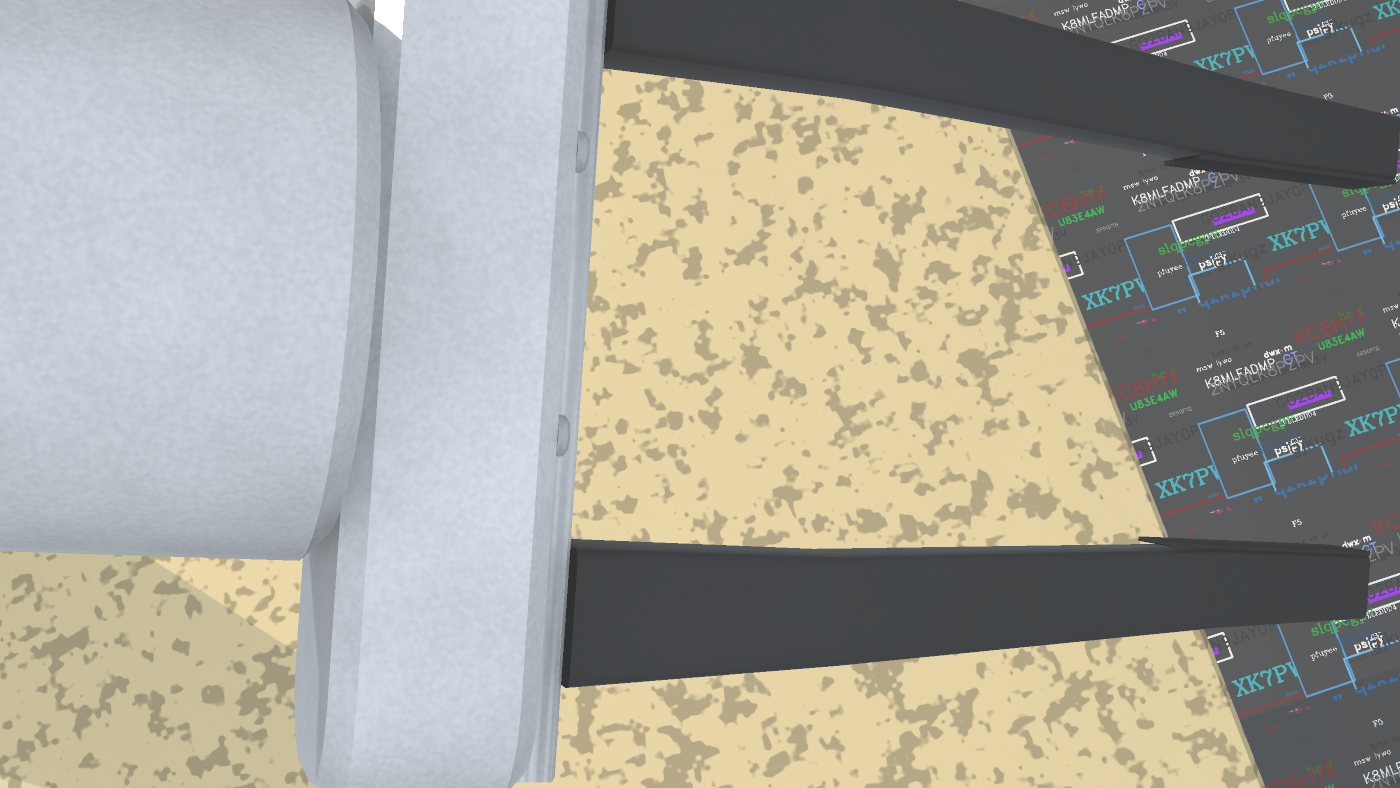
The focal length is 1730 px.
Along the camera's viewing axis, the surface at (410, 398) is 196 mm out.
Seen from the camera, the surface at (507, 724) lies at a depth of 201 mm.
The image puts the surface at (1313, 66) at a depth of 1390 mm.
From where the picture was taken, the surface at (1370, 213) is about 1362 mm away.
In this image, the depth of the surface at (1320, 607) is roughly 256 mm.
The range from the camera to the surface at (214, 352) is 176 mm.
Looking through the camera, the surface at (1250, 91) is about 250 mm away.
